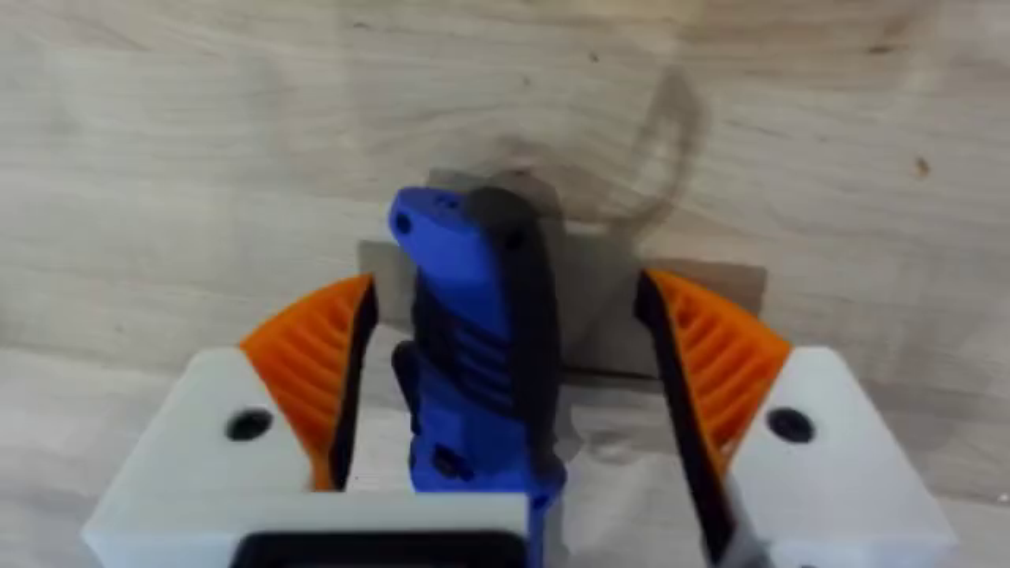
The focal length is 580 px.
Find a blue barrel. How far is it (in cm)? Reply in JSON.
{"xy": [472, 363], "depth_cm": 17.5}
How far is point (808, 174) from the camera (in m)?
0.174
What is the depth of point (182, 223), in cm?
22.6
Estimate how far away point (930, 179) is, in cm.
16.9
